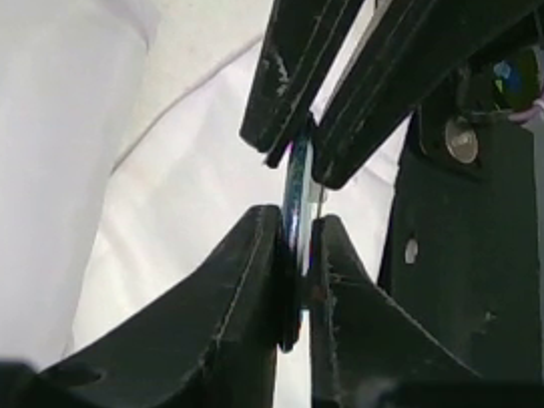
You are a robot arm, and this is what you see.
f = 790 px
> Depth-wise, how much farther is the point at <486, 85> than the point at <442, 372>? No need to be exact. Tell me briefly.
I'd say 41 cm.
> How far from the camera would you say the point at <229, 272> is? No need to be exact. Tell me briefly.
Maybe 11 cm.
> Pick the farther one: the point at <257, 218> or the point at <67, 304>. Tell me briefly.
I think the point at <67, 304>.
> In this picture, how far from the camera is the point at <11, 220>? No need to be exact. Tell me briefly.
Estimated at 28 cm.
> Say the depth of the point at <55, 342>. No need to be exact. Tell me briefly.
I'd estimate 27 cm.
> How far would I have to move to get from the point at <257, 218> to the point at <55, 342> in a straight line? No need to be exact. Tell me briefly.
Straight line: 15 cm.
